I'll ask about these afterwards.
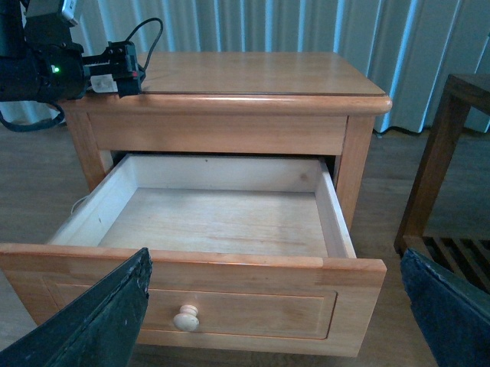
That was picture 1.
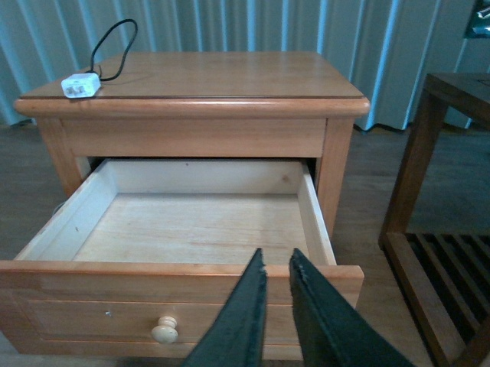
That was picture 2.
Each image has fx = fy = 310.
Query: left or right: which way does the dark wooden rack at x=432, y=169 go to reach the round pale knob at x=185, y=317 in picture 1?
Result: Left.
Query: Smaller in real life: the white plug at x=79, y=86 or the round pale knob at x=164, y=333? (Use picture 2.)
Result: The round pale knob.
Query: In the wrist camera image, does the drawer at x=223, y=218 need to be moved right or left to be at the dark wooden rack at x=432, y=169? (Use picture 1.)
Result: Right.
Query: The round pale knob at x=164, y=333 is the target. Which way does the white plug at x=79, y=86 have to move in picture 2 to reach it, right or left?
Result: Right.
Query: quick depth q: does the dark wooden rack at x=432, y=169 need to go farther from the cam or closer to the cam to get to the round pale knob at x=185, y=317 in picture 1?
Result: Closer.
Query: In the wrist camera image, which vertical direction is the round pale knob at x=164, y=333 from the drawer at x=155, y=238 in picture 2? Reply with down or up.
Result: Down.
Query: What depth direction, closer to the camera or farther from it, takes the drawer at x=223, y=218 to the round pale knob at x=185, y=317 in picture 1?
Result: Closer.
